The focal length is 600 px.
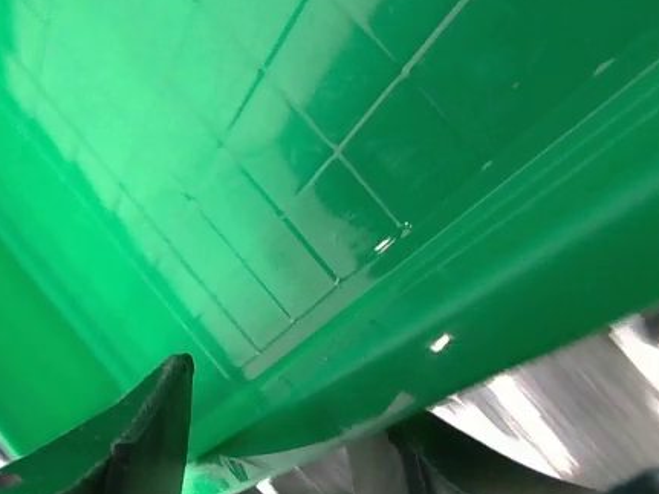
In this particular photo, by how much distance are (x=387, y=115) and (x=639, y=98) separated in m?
0.051

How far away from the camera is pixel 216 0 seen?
0.155m

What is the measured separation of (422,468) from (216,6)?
0.127m

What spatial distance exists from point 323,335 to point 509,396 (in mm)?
57

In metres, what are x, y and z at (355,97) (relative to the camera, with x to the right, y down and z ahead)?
(0.006, -0.035, 0.145)

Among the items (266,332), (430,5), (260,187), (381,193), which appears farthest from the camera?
(266,332)

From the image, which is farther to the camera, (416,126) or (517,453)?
(517,453)

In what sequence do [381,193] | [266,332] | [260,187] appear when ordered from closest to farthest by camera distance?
1. [381,193]
2. [260,187]
3. [266,332]

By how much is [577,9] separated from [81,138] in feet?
0.567

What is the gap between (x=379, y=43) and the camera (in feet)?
0.444

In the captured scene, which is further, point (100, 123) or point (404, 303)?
point (100, 123)

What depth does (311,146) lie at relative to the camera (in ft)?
0.521

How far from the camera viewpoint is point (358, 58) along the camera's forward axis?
140mm

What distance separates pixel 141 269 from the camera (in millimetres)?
234

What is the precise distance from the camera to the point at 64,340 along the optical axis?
0.925 feet

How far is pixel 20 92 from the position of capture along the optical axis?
231 mm

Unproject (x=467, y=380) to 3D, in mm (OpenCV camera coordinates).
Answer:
(21, 21, 93)

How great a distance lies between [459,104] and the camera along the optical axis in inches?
5.17

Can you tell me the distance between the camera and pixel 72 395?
269 mm

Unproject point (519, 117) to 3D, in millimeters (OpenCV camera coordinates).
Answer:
(38, -26, 125)

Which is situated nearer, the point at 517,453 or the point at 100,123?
the point at 517,453

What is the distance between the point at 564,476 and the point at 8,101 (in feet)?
0.794

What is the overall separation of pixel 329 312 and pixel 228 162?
0.054 meters
